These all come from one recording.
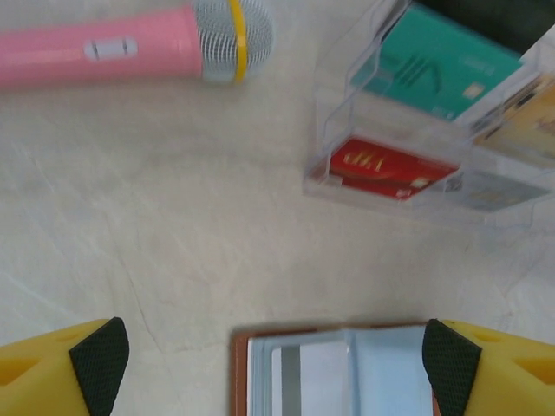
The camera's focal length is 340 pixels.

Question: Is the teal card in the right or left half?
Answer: Right

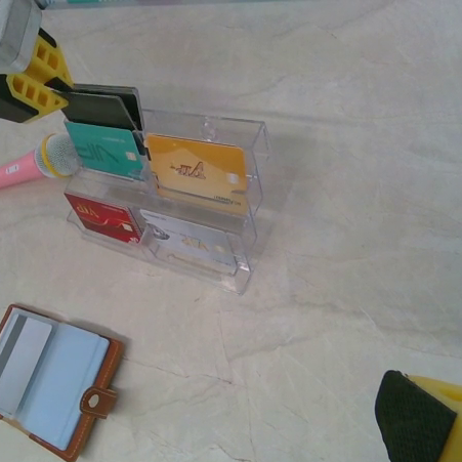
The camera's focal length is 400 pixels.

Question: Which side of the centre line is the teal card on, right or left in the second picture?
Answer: Left

